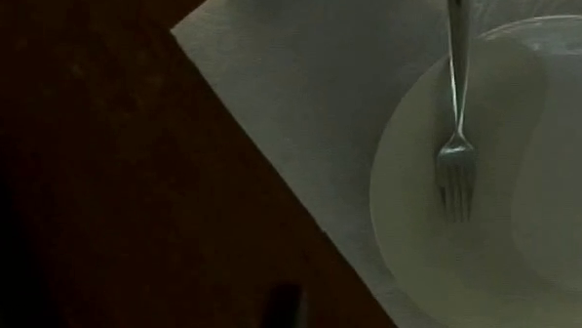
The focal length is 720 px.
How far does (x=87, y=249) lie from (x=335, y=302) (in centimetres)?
18.0

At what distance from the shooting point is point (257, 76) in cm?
46.0

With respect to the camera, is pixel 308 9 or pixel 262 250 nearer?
pixel 308 9

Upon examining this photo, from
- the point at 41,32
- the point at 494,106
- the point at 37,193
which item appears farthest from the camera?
the point at 37,193

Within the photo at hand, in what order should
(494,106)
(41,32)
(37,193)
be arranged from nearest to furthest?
1. (494,106)
2. (41,32)
3. (37,193)

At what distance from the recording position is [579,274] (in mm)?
463

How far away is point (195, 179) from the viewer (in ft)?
1.609

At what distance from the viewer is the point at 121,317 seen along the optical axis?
533 millimetres

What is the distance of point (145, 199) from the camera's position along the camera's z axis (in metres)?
0.501

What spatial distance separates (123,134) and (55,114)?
0.150ft

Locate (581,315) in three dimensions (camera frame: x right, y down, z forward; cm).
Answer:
(19.8, 10.3, 46.5)

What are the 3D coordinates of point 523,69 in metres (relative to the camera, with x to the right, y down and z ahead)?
(0.140, -0.057, 0.427)

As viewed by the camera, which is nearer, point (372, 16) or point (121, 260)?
point (372, 16)

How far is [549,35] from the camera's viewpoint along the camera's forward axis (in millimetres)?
410

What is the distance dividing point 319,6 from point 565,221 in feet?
0.688

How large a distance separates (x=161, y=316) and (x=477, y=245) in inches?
9.26

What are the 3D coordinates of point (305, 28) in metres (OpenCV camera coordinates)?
(0.010, -0.082, 0.448)

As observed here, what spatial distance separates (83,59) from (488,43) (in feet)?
0.829

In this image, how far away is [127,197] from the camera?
50.2 cm

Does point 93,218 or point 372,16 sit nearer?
point 372,16

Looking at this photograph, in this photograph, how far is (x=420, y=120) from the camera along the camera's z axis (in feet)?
1.426

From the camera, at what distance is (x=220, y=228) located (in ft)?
1.640

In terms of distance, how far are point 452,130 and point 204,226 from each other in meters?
0.183
